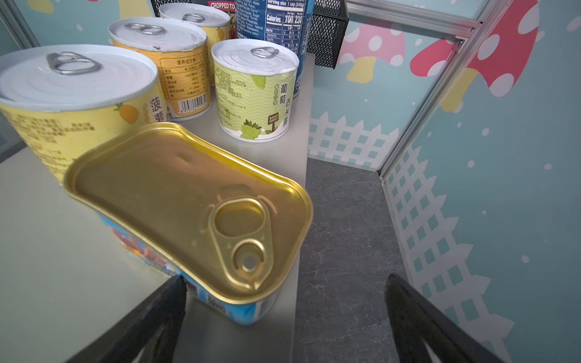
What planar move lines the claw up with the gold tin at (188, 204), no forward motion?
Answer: Left by 4.0 centimetres, up by 3.8 centimetres
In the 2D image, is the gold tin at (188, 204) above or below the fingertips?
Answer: Above
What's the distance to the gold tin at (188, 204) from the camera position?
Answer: ~8.6 centimetres
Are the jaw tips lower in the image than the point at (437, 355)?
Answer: No
